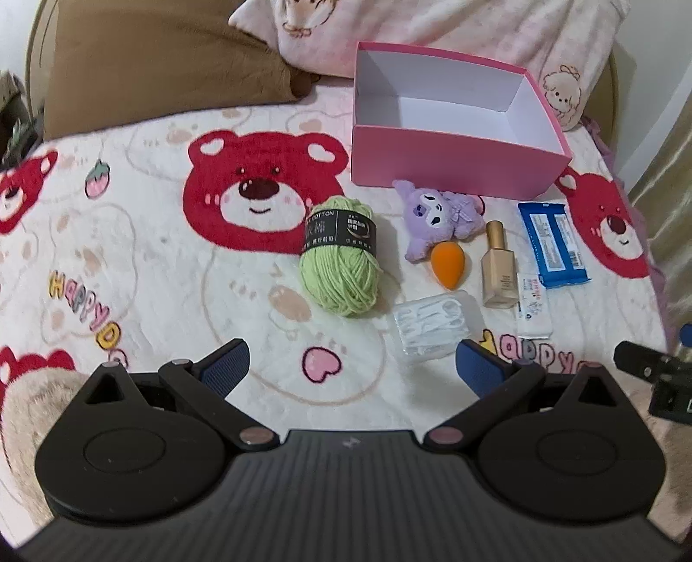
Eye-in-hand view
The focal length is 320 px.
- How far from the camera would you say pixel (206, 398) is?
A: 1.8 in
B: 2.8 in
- B
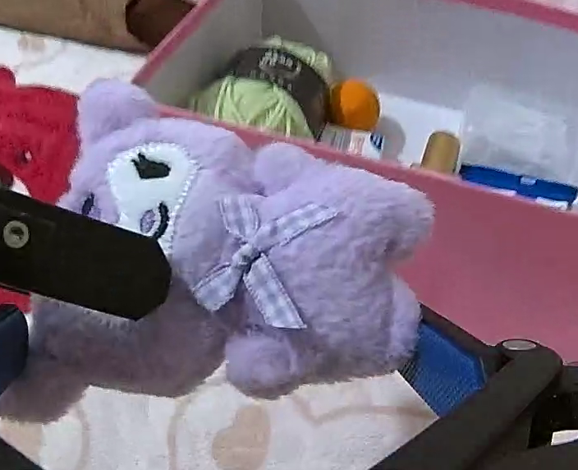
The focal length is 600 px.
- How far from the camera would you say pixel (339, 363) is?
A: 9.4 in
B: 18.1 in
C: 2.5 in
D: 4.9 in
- D
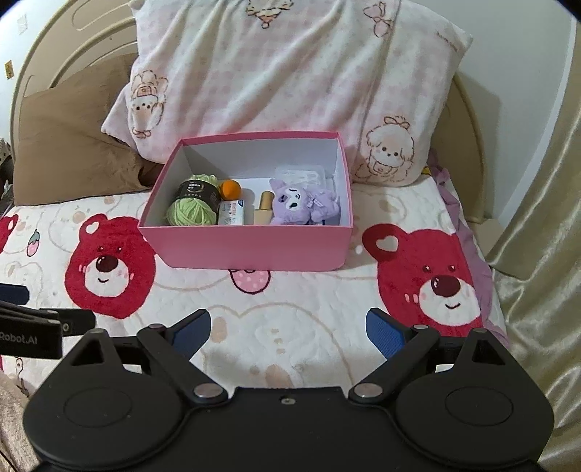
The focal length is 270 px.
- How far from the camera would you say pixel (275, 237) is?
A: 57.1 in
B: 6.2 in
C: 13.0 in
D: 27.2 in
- C
